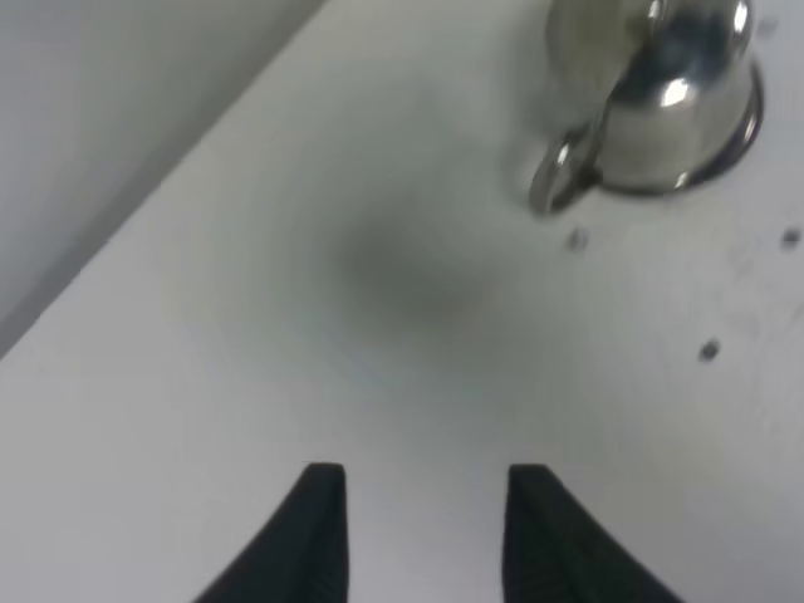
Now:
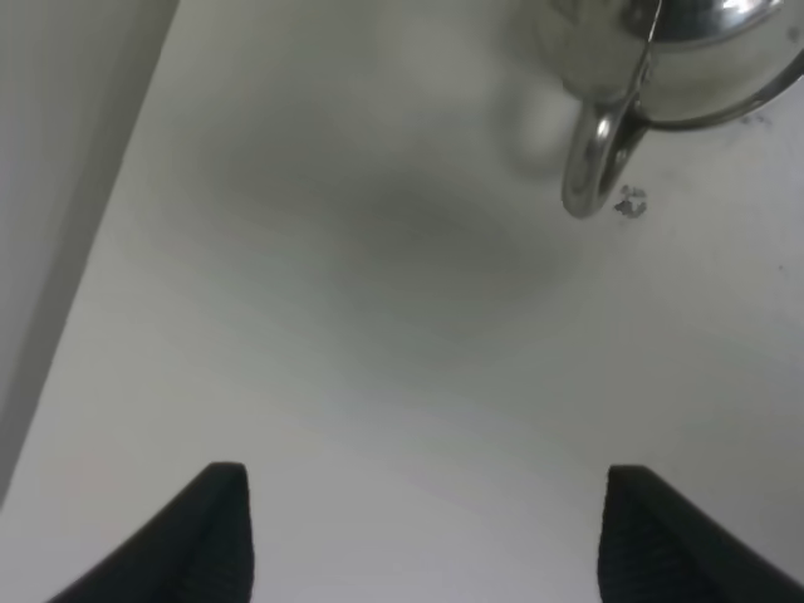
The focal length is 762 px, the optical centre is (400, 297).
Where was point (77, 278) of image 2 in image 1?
[135, 195]
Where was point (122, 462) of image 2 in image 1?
[113, 346]
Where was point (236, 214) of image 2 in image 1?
[280, 178]
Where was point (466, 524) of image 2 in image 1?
[375, 458]
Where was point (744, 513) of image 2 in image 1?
[586, 493]
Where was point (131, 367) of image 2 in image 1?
[152, 271]
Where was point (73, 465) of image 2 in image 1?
[71, 338]
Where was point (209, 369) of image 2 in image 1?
[214, 289]
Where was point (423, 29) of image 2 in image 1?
[462, 88]
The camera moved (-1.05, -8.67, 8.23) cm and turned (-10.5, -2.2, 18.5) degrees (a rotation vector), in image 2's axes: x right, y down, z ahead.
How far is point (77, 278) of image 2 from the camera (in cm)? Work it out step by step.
Same point in image 1: (135, 195)
Lens distortion: small
Without the rotation = (135, 195) rotated by (10.5, 2.2, -18.5) degrees = (118, 141)
Shift in y = 141 - 278 = -137 px
Pixels from centre = 141 - 297 = -156 px
Depth = (focal length * move down - pixels from centre * move ahead) / shift = (762 * (-8.67) - (-156) * 8.23) / (-137) = (-6606.54 - (-1283.88)) / (-137) = -5322.66 / (-137) = 38.9 cm
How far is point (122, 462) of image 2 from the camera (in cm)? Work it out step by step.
Same point in image 1: (113, 346)
Lens distortion: small
Without the rotation = (113, 346) rotated by (10.5, 2.2, -18.5) degrees = (155, 291)
Shift in y = 291 - 462 = -171 px
Pixels from centre = 291 - 297 = -6 px
Depth = (focal length * move down - pixels from centre * move ahead) / shift = (762 * (-8.67) - (-6) * 8.23) / (-171) = (-6606.54 - (-49.38)) / (-171) = -6557.16 / (-171) = 38.3 cm
